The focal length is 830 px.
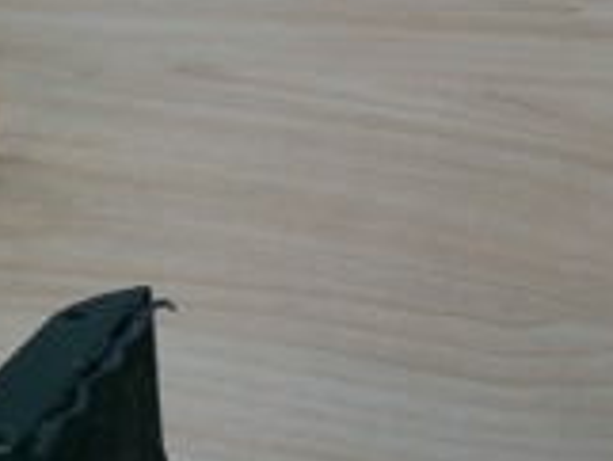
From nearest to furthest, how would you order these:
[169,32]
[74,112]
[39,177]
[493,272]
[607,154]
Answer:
[493,272]
[607,154]
[39,177]
[74,112]
[169,32]

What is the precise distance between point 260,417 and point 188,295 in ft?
0.157

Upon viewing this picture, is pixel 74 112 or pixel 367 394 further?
pixel 74 112

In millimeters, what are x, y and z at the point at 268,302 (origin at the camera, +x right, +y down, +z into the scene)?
(-10, 20, 231)

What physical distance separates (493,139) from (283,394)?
0.371 feet

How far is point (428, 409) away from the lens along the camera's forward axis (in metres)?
0.200

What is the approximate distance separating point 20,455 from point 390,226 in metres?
0.186

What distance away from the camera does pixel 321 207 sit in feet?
0.838

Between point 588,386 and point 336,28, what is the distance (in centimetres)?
18.1

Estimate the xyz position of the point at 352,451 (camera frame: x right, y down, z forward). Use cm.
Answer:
(1.1, 5.3, 19.5)

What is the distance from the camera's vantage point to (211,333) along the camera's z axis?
227mm

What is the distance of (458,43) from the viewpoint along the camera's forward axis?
0.307 m

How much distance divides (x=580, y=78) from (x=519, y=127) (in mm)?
34

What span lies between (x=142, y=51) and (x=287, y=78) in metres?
0.063

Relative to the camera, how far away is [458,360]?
209 millimetres

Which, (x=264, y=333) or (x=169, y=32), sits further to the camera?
(x=169, y=32)

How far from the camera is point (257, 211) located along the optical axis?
0.848ft

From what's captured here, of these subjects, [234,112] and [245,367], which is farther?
[234,112]

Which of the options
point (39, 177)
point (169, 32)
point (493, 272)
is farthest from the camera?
point (169, 32)

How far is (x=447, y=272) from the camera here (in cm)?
23.0

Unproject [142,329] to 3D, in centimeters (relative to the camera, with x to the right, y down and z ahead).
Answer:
(-1.8, 1.1, 9.3)

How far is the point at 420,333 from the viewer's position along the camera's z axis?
217 millimetres

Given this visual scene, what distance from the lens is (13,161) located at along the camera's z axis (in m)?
0.292
